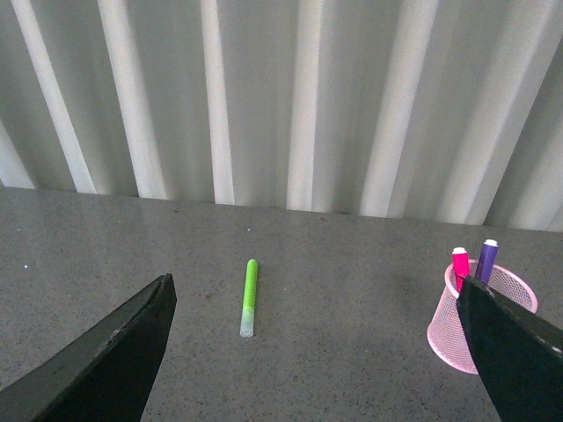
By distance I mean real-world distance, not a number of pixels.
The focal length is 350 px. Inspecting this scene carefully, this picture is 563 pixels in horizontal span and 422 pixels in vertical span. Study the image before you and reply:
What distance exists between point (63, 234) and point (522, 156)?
2.673 feet

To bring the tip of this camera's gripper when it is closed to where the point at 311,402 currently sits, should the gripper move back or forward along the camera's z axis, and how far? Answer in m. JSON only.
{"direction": "forward", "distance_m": 0.255}

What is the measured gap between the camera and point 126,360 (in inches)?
2.93

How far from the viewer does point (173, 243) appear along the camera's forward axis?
0.581 meters

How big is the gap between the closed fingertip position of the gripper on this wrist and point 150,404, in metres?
0.328

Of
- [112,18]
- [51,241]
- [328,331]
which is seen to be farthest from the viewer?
[51,241]

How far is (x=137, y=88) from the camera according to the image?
1.900 feet

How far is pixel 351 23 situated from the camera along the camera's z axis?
0.513 metres

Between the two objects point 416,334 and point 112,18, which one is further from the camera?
point 112,18

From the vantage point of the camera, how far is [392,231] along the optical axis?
64.4 cm

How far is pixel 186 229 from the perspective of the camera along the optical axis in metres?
0.619

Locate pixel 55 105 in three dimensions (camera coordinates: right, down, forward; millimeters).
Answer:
(-392, -193, 605)

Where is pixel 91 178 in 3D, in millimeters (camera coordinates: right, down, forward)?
(-371, -75, 685)

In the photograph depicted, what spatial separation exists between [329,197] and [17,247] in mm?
535

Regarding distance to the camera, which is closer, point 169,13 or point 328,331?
point 328,331

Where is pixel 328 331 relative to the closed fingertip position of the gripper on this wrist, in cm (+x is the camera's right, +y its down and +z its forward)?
(5.0, 12.2, 33.5)

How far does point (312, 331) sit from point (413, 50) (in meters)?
0.424

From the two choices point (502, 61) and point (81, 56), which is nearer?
point (502, 61)

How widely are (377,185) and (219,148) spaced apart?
297mm

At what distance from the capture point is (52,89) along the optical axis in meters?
0.587

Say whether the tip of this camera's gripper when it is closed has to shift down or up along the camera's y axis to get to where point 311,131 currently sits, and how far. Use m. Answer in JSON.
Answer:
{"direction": "up", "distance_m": 0.164}

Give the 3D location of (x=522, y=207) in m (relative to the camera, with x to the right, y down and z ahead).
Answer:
(0.464, -0.017, 0.669)

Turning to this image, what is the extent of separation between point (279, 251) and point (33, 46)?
509 mm

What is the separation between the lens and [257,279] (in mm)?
512

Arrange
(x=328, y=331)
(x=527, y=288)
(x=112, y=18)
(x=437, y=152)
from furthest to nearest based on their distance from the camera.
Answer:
1. (x=437, y=152)
2. (x=112, y=18)
3. (x=328, y=331)
4. (x=527, y=288)

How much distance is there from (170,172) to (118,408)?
651mm

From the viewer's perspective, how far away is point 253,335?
1.397ft
